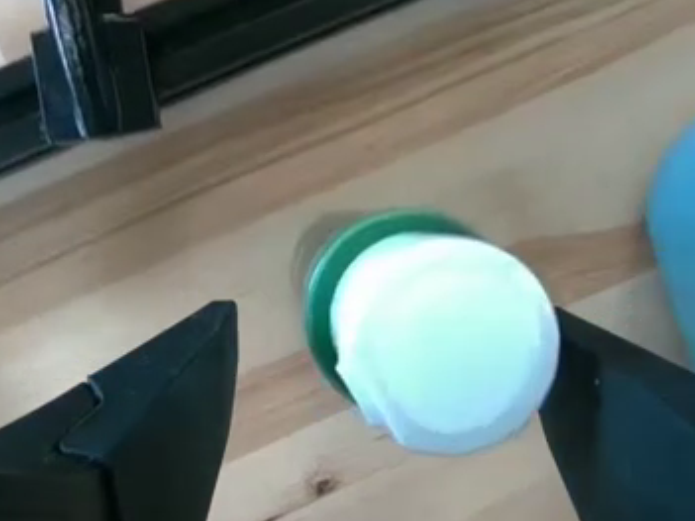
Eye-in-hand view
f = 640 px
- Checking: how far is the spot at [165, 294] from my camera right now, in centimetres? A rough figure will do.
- 17 centimetres.
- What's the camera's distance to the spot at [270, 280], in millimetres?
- It's roughly 172 millimetres from the lens.
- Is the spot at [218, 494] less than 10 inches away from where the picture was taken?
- yes
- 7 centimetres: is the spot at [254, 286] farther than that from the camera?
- yes
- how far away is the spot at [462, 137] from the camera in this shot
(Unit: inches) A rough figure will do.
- The spot at [462, 137] sits about 7 inches away.
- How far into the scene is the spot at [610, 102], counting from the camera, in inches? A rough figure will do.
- Roughly 7 inches.
